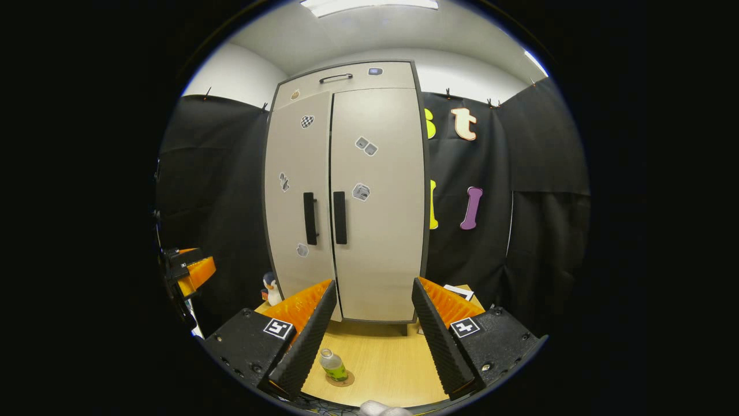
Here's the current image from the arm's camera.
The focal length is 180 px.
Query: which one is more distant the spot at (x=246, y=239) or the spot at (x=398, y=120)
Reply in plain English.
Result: Farther: the spot at (x=246, y=239)
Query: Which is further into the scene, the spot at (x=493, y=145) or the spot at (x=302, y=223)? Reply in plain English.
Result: The spot at (x=493, y=145) is more distant.
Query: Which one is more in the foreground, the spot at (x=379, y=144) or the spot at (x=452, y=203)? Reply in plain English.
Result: The spot at (x=379, y=144) is the nearer one.
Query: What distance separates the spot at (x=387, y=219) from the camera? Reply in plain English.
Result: Looks like 446 mm.
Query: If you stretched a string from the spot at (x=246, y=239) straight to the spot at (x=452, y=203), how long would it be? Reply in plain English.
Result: Around 1310 mm, point to point.
